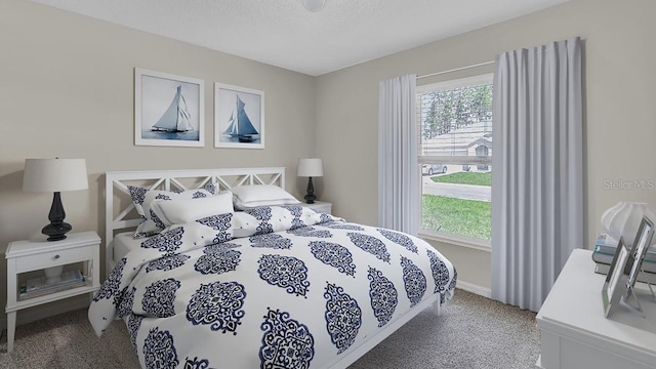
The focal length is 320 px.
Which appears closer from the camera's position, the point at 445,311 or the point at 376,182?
the point at 445,311

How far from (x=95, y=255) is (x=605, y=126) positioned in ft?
12.7

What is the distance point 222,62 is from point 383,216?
2.50 m

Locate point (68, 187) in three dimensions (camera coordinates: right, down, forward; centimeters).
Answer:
(-188, 2, 233)

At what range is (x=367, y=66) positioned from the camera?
384 cm

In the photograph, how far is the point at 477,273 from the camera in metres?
3.08

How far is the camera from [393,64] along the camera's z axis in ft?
11.8

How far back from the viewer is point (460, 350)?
212 cm

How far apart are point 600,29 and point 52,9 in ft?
13.6

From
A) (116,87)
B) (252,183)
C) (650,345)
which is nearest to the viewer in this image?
(650,345)

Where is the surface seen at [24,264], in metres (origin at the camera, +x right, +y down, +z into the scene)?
(-2.05, 0.54, 2.17)

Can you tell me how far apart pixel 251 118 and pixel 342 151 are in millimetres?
1209

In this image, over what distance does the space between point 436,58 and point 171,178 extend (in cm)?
291

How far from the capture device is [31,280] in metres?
2.43

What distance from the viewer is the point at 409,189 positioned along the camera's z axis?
11.3 feet

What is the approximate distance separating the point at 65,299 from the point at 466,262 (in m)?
3.62

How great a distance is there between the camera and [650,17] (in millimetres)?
2117

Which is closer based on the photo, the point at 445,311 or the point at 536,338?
the point at 536,338

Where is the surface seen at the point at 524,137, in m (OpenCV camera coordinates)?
(1.58, -0.38, 2.59)

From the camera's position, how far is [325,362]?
4.79 ft

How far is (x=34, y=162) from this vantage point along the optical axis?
2.28 meters

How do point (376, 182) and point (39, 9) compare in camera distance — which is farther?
point (376, 182)

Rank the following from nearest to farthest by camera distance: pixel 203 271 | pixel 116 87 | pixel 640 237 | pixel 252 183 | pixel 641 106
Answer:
1. pixel 640 237
2. pixel 203 271
3. pixel 641 106
4. pixel 116 87
5. pixel 252 183
